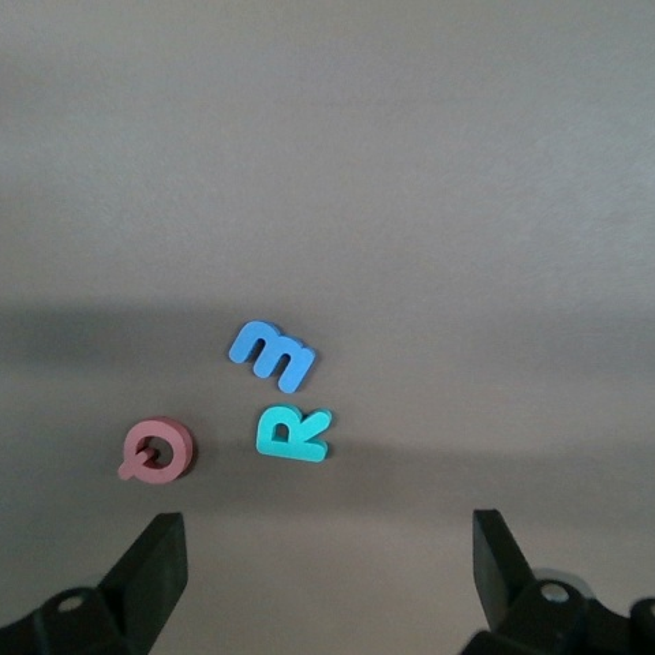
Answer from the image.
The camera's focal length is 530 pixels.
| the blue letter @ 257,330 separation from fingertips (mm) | 108 |
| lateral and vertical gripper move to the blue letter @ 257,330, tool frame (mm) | left: 38, then up: 49 |
